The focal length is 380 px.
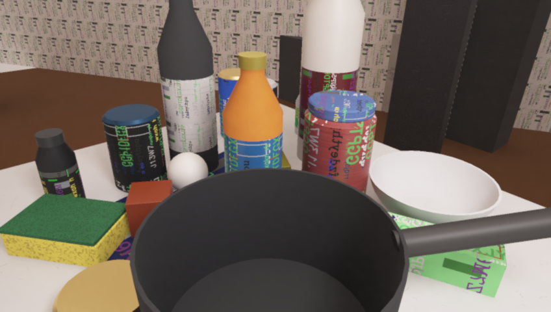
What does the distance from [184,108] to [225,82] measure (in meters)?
0.13

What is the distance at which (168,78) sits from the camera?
0.52m

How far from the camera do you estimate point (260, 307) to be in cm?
36.0

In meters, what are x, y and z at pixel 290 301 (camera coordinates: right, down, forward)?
(0.015, 0.141, 0.366)

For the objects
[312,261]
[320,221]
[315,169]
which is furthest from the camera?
[315,169]

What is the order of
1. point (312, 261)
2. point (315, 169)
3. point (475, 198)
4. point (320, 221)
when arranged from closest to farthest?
point (320, 221), point (312, 261), point (315, 169), point (475, 198)

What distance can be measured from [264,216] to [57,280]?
0.730 feet

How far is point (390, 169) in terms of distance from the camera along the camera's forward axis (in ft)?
1.80

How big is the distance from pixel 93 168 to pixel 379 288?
47.6 centimetres

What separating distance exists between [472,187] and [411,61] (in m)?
1.30

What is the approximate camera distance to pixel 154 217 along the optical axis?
12.05 inches

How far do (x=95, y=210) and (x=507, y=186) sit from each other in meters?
2.25

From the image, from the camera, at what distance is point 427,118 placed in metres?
1.71

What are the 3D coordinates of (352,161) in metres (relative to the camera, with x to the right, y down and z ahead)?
(0.091, 0.007, 0.451)

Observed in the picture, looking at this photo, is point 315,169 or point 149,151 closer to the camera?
point 315,169

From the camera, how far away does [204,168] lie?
525 mm

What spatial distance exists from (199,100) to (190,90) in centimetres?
2.0

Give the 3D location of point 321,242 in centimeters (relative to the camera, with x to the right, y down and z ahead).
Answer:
(4.7, 8.9, 39.0)

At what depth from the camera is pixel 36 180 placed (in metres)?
0.56

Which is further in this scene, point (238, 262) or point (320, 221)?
point (238, 262)

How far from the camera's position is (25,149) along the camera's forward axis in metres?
2.40

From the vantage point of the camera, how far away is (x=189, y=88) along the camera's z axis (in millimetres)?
521
